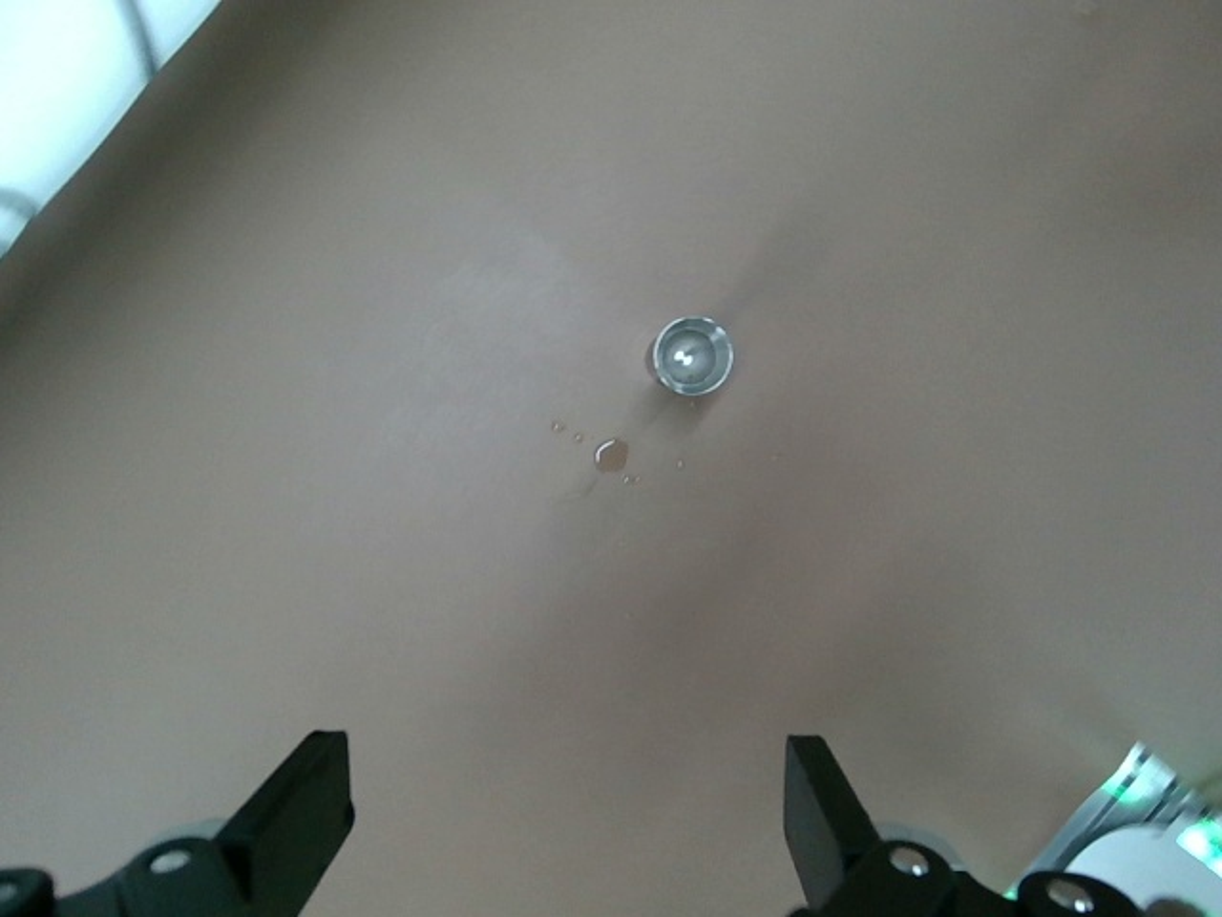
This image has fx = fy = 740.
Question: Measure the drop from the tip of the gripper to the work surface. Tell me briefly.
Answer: To bring its tips level with the work surface, the hand must descend 40.5 centimetres.

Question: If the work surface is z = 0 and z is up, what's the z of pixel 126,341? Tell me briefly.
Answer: Measured up from the work surface, pixel 126,341 is at 0.0 centimetres.

